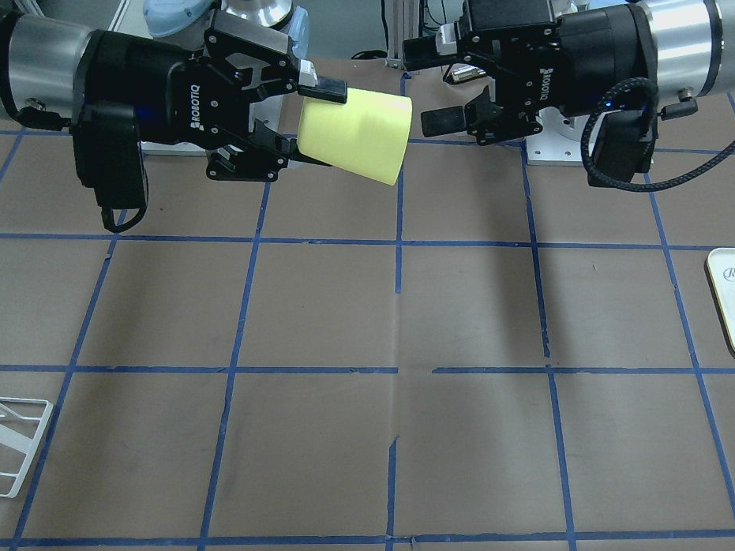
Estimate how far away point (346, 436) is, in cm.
79.9
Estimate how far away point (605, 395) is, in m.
0.85
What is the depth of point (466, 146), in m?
1.09
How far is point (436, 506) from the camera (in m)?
0.76
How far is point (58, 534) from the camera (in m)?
0.72
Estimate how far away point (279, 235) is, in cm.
96.8
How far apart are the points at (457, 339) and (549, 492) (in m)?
0.26
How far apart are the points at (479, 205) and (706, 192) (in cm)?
44.0
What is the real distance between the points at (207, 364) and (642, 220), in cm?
79.4
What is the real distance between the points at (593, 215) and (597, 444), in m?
0.43
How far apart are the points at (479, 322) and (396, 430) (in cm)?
22.1
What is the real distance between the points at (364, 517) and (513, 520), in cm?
20.3
